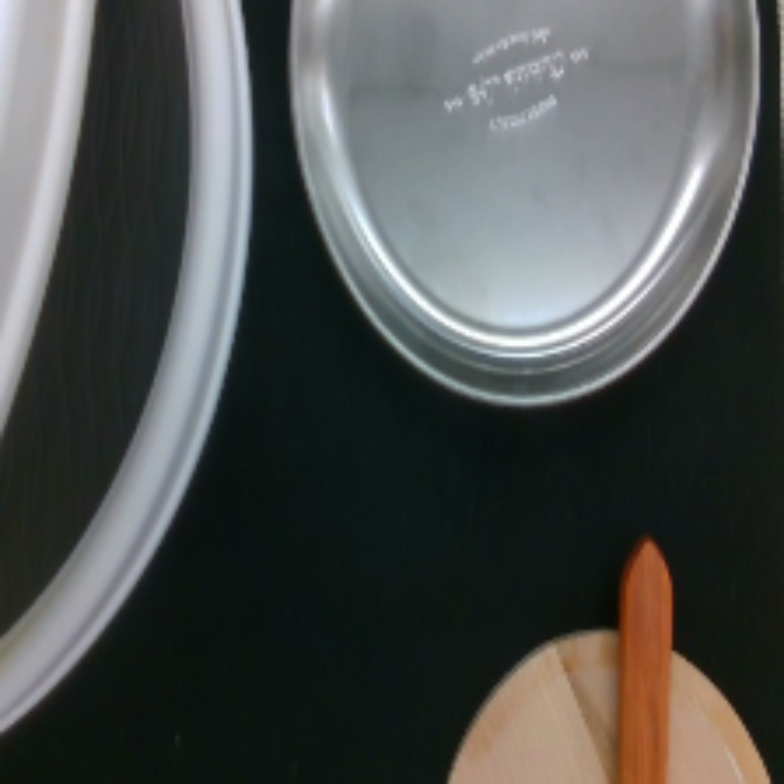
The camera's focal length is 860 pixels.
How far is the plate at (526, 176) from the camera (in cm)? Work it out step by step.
Actual size ≈ 15.6 cm
Opposite edges: (313, 203), (736, 203)
Size in pixels = 736 - 313 = 423 px
Depth = focal length × actual size / size in pixels = 860 × 15.6 / 423 = 31.7 cm
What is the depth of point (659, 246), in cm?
32.1
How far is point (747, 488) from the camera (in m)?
0.32
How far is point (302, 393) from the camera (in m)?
0.32
